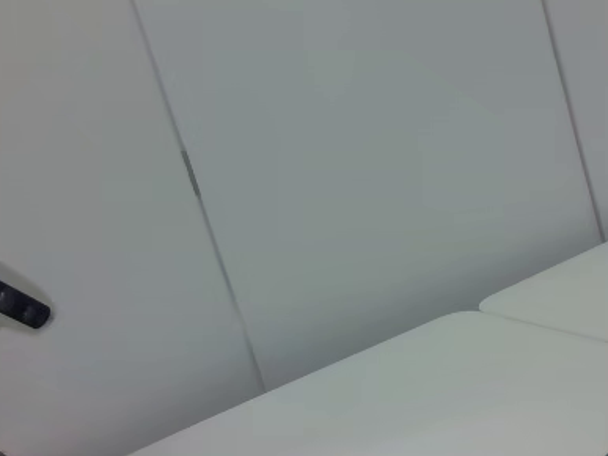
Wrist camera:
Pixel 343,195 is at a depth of 91 centimeters.
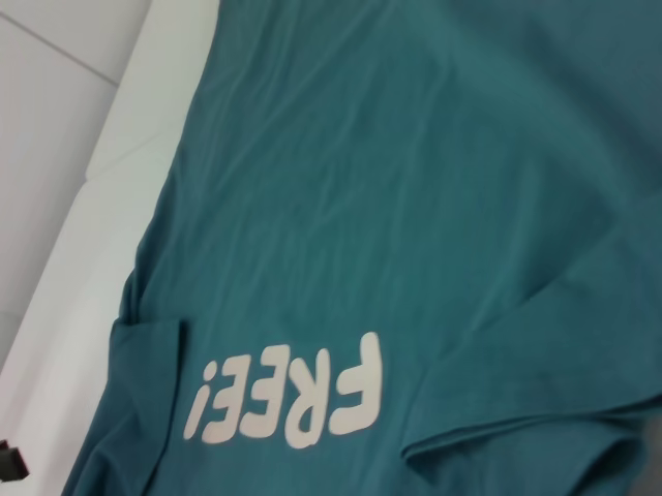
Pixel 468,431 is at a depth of 24 centimeters.
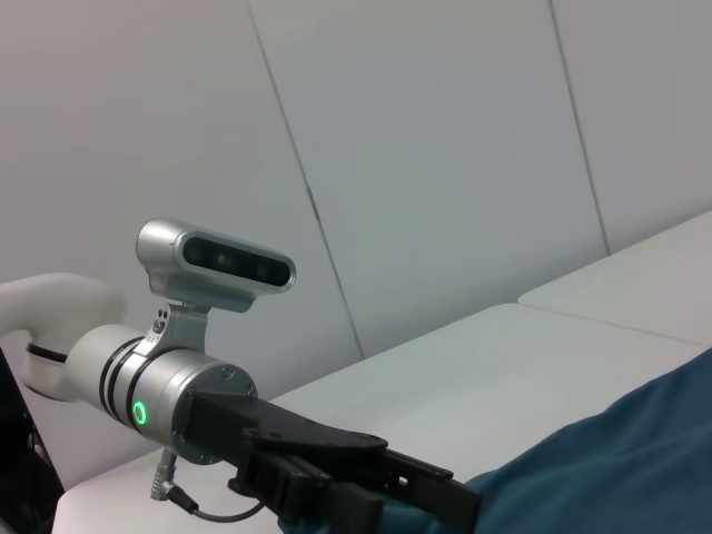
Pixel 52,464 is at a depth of 78 centimeters.
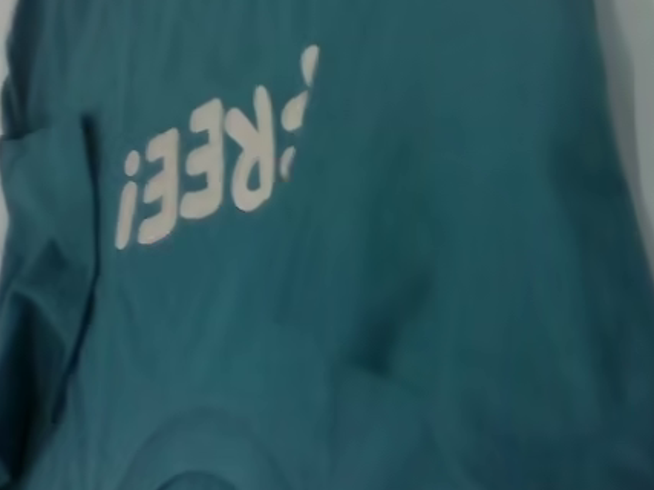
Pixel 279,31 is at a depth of 38 centimeters.
